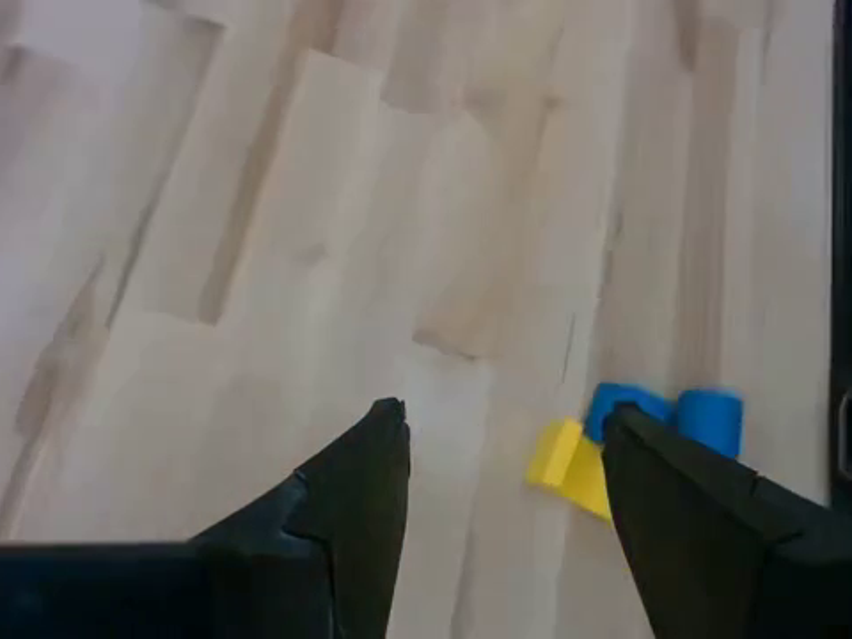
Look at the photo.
What is the two-direction offset between the gripper axis and the yellow block at (567, 469) (millimeters)? Roughly is fine. Spell it out.
=> Right: thirty-nine millimetres, down: ninety-two millimetres
Say how far the tool tip is from the blue block at (709, 409). In millimeters, please. Roughly is fine. Spell it out.
=> One hundred ninety-six millimetres
From the fingertips, how far forward (along the gripper axis) is the yellow block at (567, 469) (millimeters)? Roughly is fine. Spell it out.
=> One hundred twenty-one millimetres
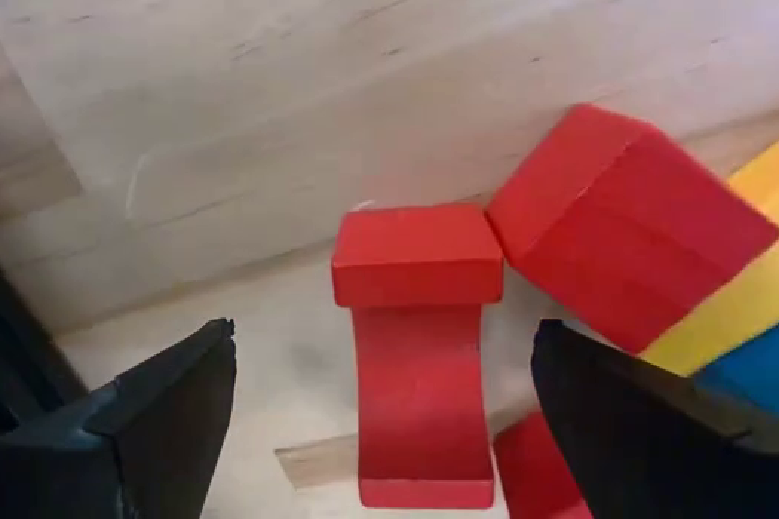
What is the two-direction offset between the gripper axis and the yellow block at (769, 291) (millimeters)? Roughly is fine. Spell it out.
=> Right: seventy millimetres, up: nineteen millimetres
Say how far the tool tip is from the red bar block at (419, 258). In millimeters, please. Roughly is fine. Spell it out.
=> Thirty-three millimetres
